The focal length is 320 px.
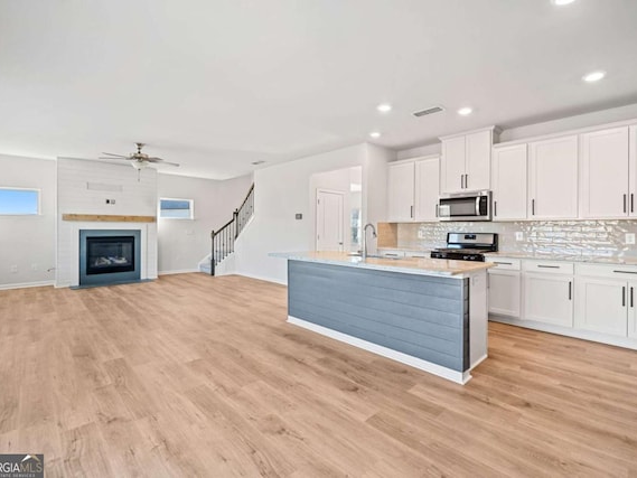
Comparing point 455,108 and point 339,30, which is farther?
point 455,108

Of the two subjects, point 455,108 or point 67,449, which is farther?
point 455,108

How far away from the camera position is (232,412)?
2.27 metres

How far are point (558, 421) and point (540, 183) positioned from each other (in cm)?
315

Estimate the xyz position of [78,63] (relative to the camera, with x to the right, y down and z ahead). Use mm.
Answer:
(-2209, -1626, 3015)

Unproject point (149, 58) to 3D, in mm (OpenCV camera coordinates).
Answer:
(-1518, -1625, 2914)

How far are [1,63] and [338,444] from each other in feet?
14.1

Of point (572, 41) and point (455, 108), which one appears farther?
point (455, 108)

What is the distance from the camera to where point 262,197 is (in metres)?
7.97

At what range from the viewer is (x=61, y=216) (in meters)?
7.06

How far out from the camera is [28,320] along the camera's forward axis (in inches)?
182

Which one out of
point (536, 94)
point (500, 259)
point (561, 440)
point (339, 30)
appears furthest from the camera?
point (500, 259)

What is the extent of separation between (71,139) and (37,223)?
2.93 m

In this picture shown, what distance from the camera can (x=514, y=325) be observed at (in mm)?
4205

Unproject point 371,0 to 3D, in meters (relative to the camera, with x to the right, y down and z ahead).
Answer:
(0.35, -1.59, 2.10)

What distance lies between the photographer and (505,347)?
3.42 meters

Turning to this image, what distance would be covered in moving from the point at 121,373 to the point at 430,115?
4.50 m

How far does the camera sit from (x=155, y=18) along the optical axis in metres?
2.34

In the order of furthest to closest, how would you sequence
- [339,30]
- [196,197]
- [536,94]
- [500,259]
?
[196,197]
[500,259]
[536,94]
[339,30]

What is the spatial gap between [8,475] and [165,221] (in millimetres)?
8024

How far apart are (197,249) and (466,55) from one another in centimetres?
876

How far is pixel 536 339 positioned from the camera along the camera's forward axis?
3.65 metres

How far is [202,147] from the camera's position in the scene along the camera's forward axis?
610cm
